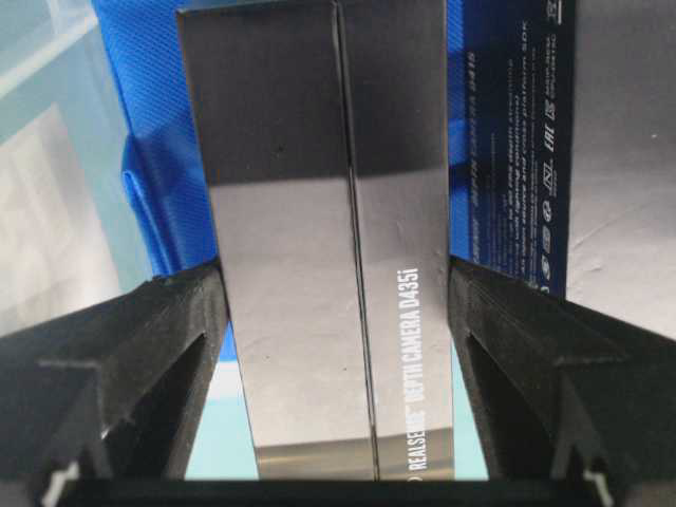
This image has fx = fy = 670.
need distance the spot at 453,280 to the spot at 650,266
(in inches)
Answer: Approximately 1.7 inches.
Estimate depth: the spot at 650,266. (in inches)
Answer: It's roughly 5.9 inches from the lens.
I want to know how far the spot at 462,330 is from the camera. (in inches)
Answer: It's roughly 5.8 inches from the lens.
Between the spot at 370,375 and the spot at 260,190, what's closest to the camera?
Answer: The nearer one is the spot at 260,190.
